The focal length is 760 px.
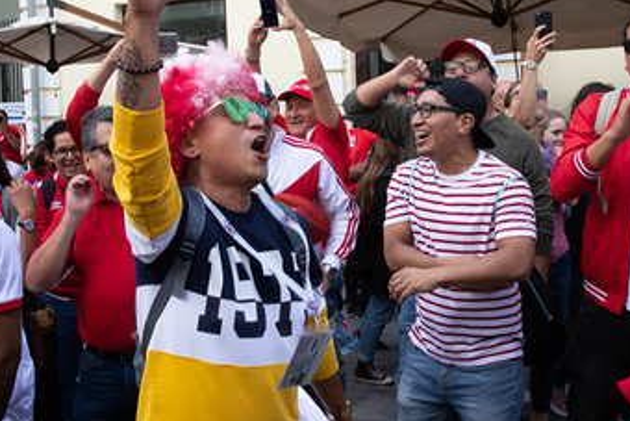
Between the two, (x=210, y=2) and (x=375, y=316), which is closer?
(x=375, y=316)

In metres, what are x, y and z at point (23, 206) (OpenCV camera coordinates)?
(-1.33, -0.02, 3.43)

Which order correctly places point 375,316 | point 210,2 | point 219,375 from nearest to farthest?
1. point 219,375
2. point 375,316
3. point 210,2

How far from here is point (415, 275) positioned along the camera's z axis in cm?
279

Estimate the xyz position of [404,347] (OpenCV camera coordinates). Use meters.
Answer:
(0.40, 0.60, 3.42)

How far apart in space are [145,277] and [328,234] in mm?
1849

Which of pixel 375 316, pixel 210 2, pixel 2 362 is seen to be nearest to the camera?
pixel 2 362

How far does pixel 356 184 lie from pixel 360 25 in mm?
1348

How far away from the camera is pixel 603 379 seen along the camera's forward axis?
303cm

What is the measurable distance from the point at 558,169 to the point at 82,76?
10.5 m

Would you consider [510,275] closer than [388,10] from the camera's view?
Yes

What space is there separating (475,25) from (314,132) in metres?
2.47

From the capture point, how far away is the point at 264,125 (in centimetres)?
210

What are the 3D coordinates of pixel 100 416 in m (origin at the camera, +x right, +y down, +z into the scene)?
(-0.83, 0.80, 2.98)

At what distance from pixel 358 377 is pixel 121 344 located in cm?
291

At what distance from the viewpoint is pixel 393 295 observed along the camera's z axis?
276 cm

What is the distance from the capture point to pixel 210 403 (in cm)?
198

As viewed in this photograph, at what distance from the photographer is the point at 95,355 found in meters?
3.01

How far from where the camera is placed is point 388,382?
549 centimetres

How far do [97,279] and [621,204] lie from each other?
6.87 ft

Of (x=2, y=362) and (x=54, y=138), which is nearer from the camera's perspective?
(x=2, y=362)

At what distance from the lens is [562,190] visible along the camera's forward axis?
317 cm

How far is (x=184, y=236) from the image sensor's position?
192 centimetres
